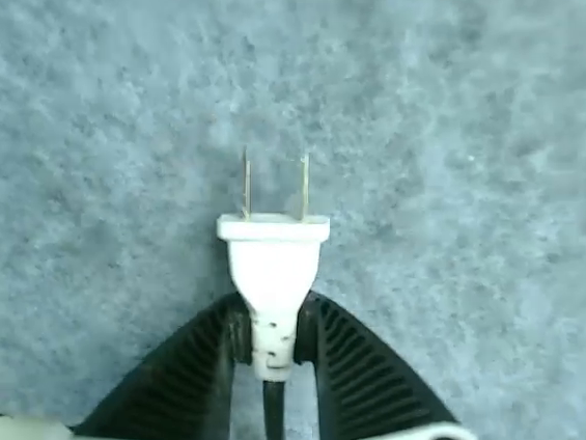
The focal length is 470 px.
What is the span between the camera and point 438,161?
10.6cm

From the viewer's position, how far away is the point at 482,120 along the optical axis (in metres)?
0.10

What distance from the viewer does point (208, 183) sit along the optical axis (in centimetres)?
11.2

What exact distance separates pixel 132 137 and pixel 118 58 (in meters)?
0.02

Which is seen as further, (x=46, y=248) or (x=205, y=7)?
(x=46, y=248)

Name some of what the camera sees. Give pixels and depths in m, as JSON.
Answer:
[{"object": "white two-prong plug", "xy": [275, 263], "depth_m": 0.104}]

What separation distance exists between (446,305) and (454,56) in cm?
6.4

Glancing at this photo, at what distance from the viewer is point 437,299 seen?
0.404 ft

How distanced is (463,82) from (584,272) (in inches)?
2.34

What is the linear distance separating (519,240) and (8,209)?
0.13m

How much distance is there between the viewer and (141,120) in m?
0.11

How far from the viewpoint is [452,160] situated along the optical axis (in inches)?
4.17

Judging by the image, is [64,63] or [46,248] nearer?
[64,63]

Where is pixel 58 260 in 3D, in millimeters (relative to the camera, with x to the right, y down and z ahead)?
(-61, 11, 124)

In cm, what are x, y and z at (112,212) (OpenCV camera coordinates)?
(-4.4, -0.2, 11.7)

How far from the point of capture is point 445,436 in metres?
0.07

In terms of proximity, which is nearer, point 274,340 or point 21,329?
point 274,340

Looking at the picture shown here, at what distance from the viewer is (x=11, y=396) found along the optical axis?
14.4cm
